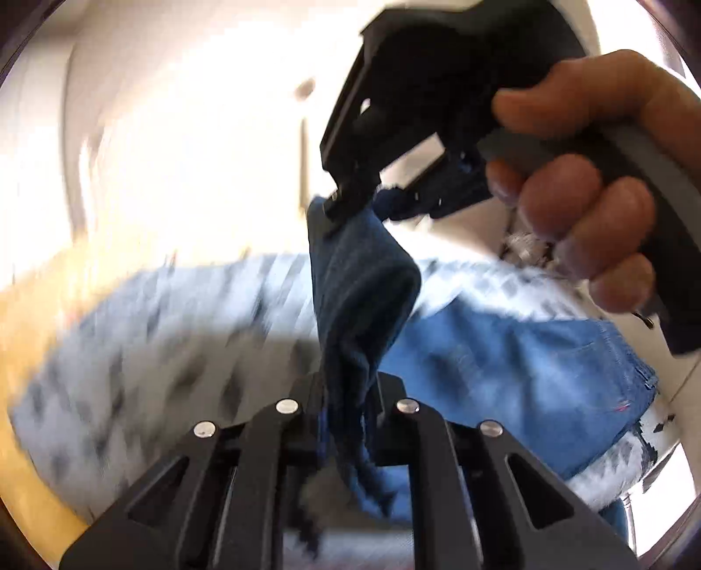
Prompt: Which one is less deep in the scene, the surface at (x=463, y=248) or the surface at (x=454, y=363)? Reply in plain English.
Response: The surface at (x=454, y=363), it seems.

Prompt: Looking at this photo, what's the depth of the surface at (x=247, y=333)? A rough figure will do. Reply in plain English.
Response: It's about 37 cm away.

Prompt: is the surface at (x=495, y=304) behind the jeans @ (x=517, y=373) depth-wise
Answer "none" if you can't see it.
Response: Yep.

